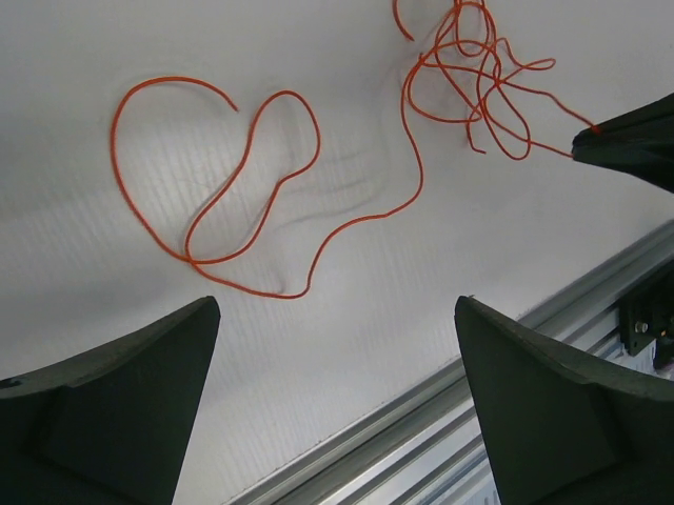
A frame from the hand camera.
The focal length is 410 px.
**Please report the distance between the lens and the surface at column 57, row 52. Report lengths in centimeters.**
16.9 cm

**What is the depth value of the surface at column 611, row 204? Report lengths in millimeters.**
397 mm

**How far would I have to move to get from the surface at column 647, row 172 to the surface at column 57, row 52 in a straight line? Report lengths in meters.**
0.277 m

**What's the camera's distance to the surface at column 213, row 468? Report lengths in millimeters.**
228 mm

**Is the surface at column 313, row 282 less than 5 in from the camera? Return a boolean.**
False

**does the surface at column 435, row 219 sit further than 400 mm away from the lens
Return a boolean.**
False

